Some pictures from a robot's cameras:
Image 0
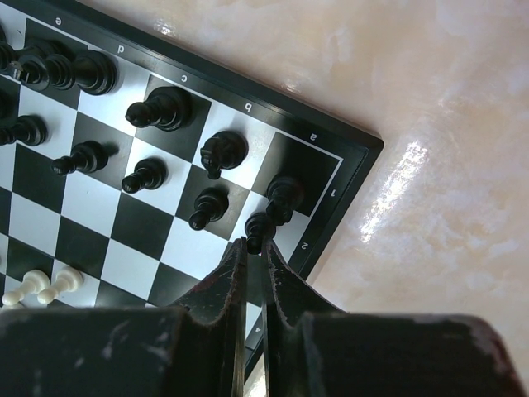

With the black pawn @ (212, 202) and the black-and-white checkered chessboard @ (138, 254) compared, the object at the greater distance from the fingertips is the black-and-white checkered chessboard.
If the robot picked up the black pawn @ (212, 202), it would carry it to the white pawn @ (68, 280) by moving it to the left in the frame.
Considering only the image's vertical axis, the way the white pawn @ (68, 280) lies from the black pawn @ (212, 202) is down.
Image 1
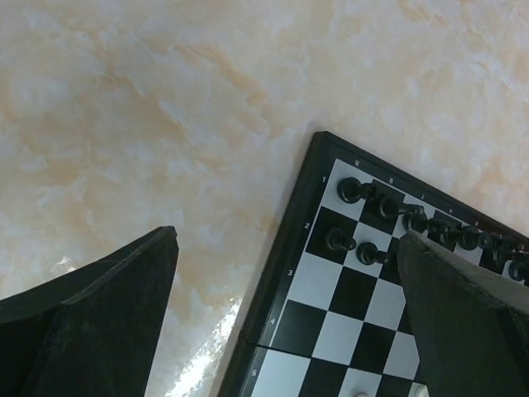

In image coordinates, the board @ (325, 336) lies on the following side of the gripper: right.
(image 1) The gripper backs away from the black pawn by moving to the left.
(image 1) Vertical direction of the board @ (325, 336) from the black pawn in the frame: down
